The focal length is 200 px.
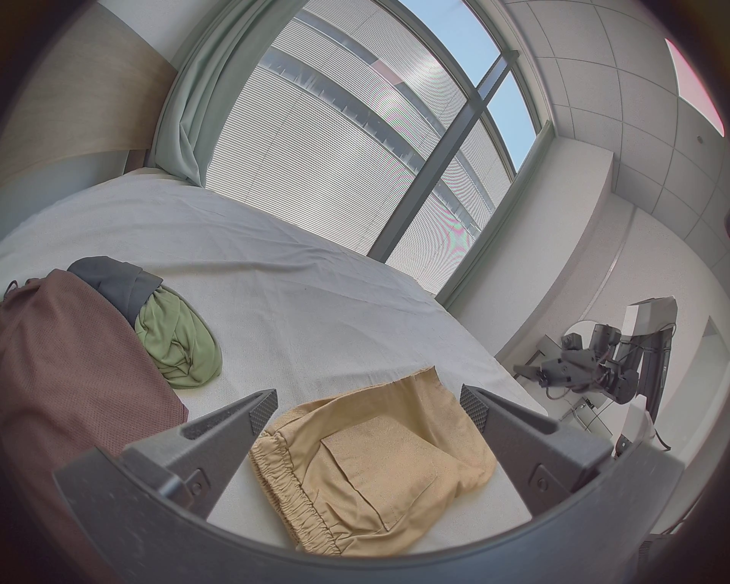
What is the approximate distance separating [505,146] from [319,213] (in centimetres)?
202.4

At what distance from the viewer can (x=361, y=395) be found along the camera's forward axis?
261mm

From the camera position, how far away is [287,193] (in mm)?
1019

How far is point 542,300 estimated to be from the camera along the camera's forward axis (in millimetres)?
1467

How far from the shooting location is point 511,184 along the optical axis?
1.608 meters

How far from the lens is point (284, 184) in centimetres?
98.2

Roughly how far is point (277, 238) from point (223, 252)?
316mm

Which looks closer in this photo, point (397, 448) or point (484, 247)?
point (397, 448)

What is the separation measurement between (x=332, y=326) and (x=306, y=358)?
132 millimetres

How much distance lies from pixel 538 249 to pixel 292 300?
2.203 meters

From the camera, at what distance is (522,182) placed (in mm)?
1547

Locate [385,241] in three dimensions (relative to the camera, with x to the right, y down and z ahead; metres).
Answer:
(0.159, -0.396, 1.493)

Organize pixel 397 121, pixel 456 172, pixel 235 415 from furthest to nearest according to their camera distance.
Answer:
1. pixel 456 172
2. pixel 397 121
3. pixel 235 415

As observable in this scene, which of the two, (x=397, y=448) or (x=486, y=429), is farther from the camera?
(x=397, y=448)

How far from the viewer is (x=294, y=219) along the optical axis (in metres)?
1.135

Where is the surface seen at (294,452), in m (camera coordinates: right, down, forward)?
(-0.064, 0.146, 0.144)

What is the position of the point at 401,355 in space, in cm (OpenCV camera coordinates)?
(9.5, 16.4, 49.5)

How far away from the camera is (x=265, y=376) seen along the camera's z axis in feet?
0.810

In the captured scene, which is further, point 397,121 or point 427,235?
point 427,235

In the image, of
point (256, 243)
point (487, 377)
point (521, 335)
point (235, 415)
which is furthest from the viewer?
point (521, 335)

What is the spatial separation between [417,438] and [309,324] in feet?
0.964

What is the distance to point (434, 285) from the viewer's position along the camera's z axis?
1.981 meters

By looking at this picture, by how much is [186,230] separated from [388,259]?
53.84 inches
